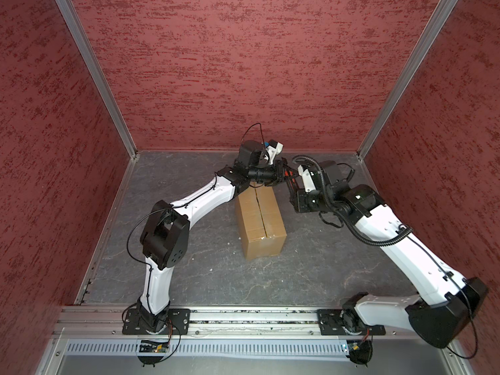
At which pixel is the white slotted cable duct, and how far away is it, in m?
(129, 349), 0.715 m
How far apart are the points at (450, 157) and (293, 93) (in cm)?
57.5
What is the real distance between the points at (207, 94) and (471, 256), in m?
1.023
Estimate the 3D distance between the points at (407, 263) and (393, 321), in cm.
20.2
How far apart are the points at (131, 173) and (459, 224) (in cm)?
127.9
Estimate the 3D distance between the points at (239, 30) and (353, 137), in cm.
75.5
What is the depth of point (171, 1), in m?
0.754
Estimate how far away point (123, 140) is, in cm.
118.0
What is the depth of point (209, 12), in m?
0.776
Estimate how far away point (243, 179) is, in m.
0.668
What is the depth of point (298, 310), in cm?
78.9
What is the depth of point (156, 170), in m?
1.150
